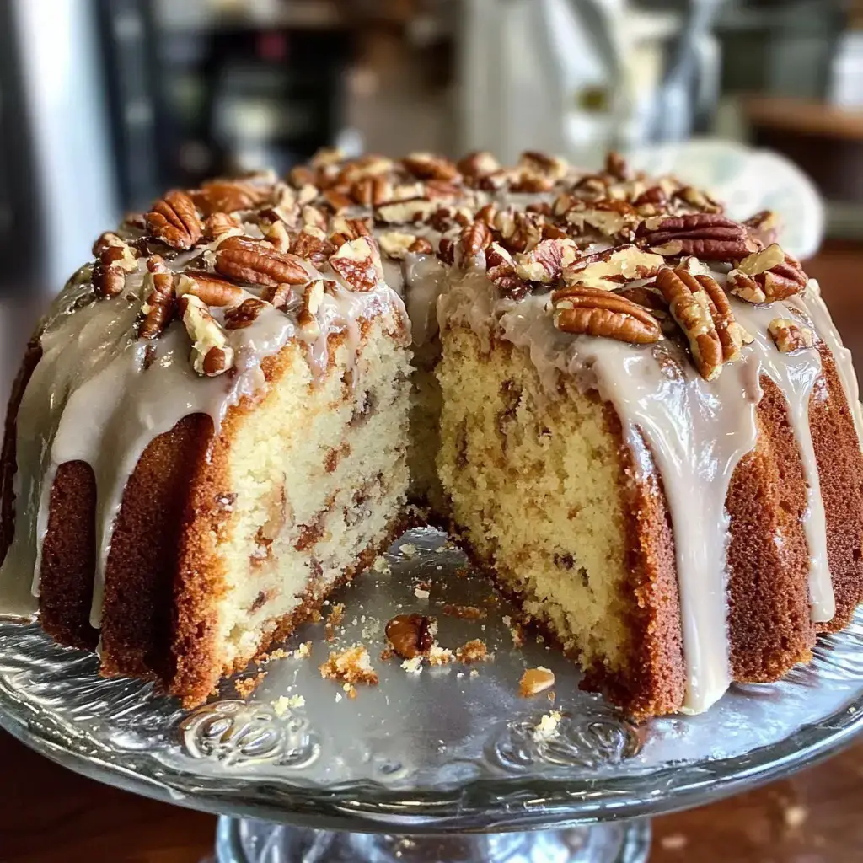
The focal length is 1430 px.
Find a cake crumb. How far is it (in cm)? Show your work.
Position in the image: (351, 667)
Edges: (322, 664), (373, 669)
Size in the image = √((373 − 322)² + (669 − 664)²) = 51 px
True size ≈ 1.4 cm
Distance = focal length × true size ÷ size in the image = 1430 × 1.4 ÷ 51 = 39.3 cm
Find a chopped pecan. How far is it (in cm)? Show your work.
Position in the image: (696, 237)
Edges: (636, 231), (753, 243)
Size in the image = √((753 − 636)² + (243 − 231)²) = 118 px
True size ≈ 3.4 cm
Distance = focal length × true size ÷ size in the image = 1430 × 3.4 ÷ 118 = 41.2 cm
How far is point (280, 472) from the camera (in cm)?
39.5
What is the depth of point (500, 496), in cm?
42.6
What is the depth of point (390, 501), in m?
0.458
